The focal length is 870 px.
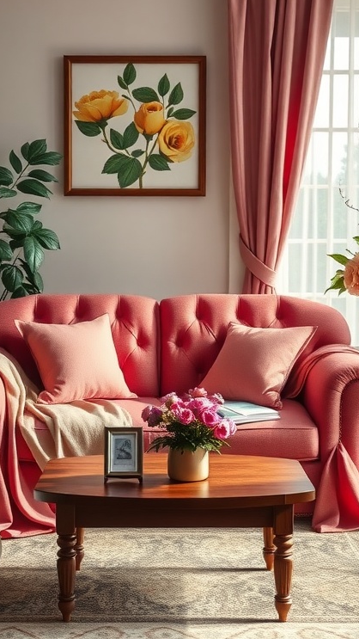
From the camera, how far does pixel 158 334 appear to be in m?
4.29

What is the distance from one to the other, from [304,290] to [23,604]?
262 centimetres

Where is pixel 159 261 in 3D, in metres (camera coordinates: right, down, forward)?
(-0.11, -0.33, 4.94)

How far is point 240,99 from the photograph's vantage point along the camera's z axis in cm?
469

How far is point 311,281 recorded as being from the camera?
16.2ft

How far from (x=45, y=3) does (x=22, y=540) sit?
295 centimetres

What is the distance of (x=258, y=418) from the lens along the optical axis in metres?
3.67

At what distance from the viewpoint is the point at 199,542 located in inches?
139

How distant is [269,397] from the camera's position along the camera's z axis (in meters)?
3.86

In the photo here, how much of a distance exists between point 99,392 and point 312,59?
84.2 inches

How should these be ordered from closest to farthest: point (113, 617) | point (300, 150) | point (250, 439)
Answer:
point (113, 617) < point (250, 439) < point (300, 150)

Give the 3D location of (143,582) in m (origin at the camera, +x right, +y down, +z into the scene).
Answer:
(-0.13, 0.92, 3.08)

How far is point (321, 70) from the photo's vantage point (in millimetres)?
4669

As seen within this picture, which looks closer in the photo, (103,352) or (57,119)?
(103,352)

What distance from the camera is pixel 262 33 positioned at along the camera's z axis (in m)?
4.66

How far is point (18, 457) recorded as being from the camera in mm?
3563

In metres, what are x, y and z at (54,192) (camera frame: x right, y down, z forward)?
(-0.71, -0.72, 4.90)

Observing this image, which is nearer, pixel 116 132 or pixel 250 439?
pixel 250 439

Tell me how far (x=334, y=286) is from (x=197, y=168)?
43.1 inches

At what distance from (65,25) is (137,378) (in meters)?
2.07

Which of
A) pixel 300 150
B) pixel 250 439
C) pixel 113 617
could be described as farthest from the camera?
pixel 300 150

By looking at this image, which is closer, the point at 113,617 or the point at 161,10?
the point at 113,617

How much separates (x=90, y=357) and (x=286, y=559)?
1.50m
